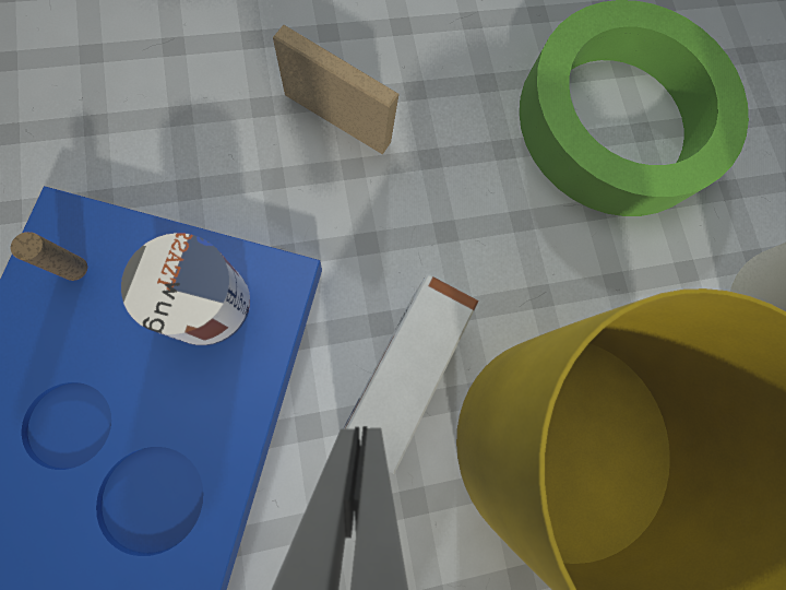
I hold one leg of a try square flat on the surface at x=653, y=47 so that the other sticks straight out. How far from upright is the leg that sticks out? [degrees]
90 degrees.
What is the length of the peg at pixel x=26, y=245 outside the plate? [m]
0.029 metres.
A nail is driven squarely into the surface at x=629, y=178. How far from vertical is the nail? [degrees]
0 degrees.
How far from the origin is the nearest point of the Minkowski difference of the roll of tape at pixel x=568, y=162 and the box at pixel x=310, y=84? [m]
0.069 metres.
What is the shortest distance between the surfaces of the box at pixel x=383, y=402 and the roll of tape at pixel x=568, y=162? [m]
0.088 metres.
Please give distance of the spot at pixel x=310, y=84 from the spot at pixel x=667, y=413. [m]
0.218 metres.
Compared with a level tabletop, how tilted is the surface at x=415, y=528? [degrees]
0 degrees.
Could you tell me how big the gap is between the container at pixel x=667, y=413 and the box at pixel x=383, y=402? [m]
0.019 metres.
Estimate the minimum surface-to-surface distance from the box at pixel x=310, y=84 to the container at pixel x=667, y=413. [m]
0.112 metres.
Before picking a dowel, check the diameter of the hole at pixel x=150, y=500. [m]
0.038 metres.
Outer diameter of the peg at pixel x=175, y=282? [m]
0.035 metres.
